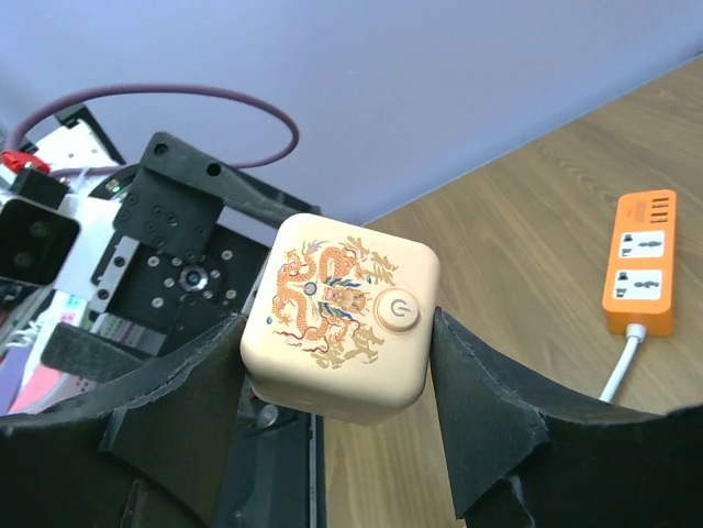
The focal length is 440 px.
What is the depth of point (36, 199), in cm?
22.6
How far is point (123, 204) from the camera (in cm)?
23.0
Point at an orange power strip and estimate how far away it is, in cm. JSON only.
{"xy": [638, 257], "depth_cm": 38.5}
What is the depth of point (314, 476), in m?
0.424
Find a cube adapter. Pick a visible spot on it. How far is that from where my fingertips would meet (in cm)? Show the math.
Where the fingertips would meet: pixel (338, 323), depth ≈ 14.9 cm
Cube adapter: pixel (342, 329), depth ≈ 13.0 cm
Forward = object depth - fingertip depth = 13.0 - 14.9 = -1.9 cm
Right of the fingertips ≈ 0.2 cm
Down from the fingertips ≈ -0.1 cm
Straight-line distance = sqrt(forward^2 + right^2 + down^2) = sqrt((-1.9)^2 + 0.2^2 + (-0.1)^2) = 1.9 cm
